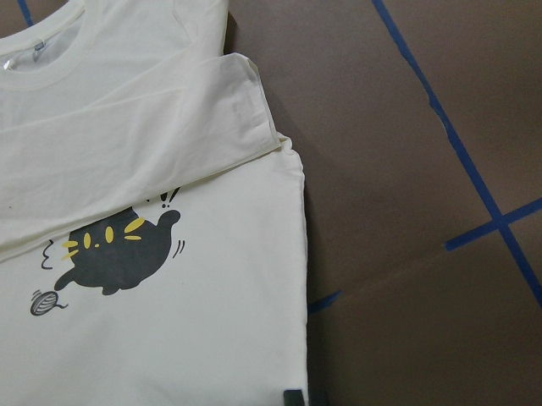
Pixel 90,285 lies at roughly 45.3 cm from the camera.
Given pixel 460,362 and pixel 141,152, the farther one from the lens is pixel 141,152.
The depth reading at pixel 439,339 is 39.4 cm.
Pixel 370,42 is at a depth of 43.5 cm.
